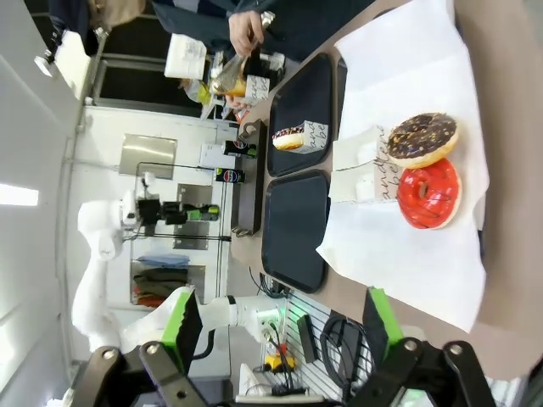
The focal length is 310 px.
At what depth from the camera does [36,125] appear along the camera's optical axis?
2.251 meters

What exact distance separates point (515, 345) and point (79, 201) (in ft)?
12.572

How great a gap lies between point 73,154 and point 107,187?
1.994 feet

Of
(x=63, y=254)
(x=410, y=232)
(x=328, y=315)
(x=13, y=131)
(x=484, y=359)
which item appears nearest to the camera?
(x=484, y=359)

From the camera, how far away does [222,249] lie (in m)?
3.463

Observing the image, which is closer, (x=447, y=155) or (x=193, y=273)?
(x=447, y=155)

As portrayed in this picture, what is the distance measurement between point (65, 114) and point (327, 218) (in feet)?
11.166

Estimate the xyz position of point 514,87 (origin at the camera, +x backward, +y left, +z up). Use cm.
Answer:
(-23.1, -26.2, 13.3)

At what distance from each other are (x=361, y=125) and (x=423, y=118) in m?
0.152

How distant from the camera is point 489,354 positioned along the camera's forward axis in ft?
0.811

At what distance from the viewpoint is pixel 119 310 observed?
3.220 metres

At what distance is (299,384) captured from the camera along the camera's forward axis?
0.857 meters

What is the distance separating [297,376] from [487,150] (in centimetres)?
83.9

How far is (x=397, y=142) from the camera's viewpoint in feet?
1.146

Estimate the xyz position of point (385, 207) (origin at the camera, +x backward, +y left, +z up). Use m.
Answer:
(-0.427, -0.172, 0.009)

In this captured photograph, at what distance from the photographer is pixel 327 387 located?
27.78 inches

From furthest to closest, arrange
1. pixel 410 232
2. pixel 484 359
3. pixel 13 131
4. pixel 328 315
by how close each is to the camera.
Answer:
pixel 13 131 > pixel 328 315 > pixel 410 232 > pixel 484 359

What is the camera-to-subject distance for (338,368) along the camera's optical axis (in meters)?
0.664

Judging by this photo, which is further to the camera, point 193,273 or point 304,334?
point 193,273

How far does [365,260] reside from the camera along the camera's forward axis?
1.481 feet

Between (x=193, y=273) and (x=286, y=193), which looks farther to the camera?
(x=193, y=273)

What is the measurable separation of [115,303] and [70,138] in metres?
1.985

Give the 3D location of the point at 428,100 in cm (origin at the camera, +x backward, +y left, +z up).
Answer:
(-35.0, -21.1, 14.8)
